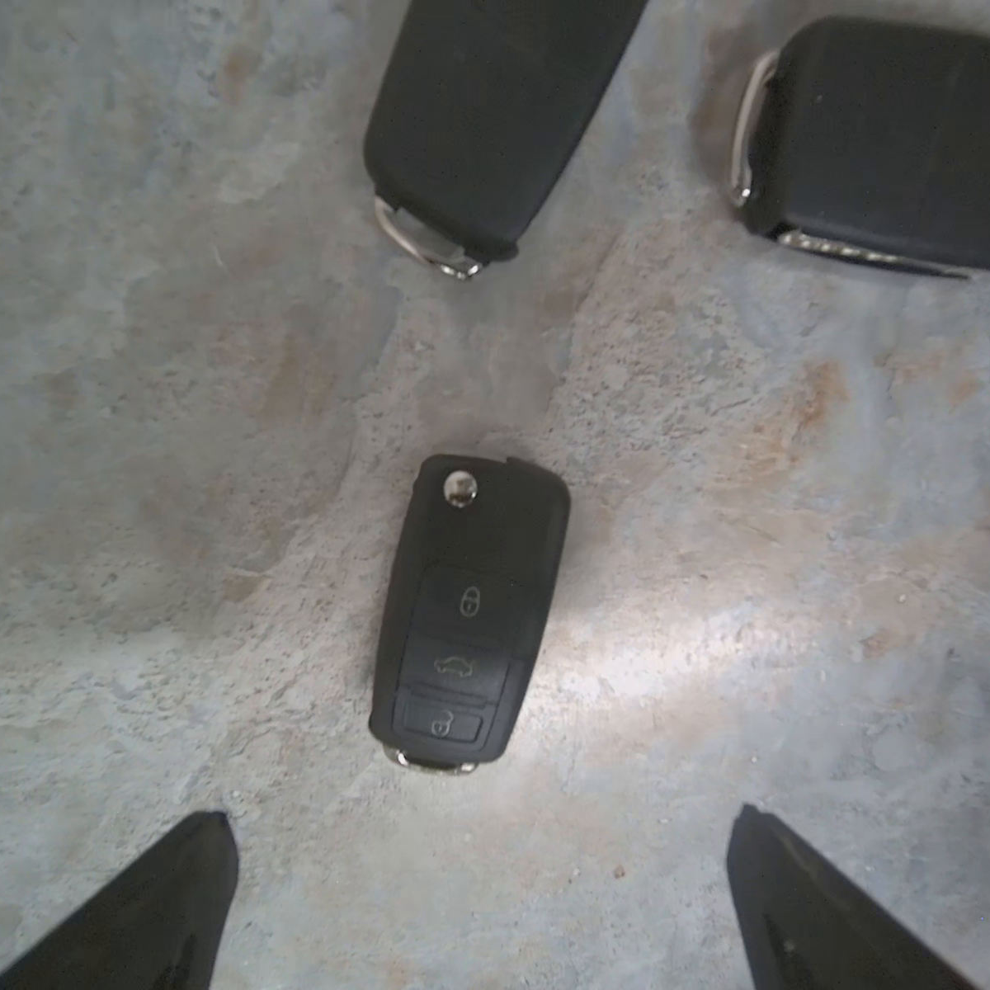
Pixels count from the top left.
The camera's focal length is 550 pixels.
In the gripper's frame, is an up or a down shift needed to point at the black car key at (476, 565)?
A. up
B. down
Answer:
A. up
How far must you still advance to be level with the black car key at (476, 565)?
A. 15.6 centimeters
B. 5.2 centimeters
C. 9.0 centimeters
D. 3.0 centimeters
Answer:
D. 3.0 centimeters
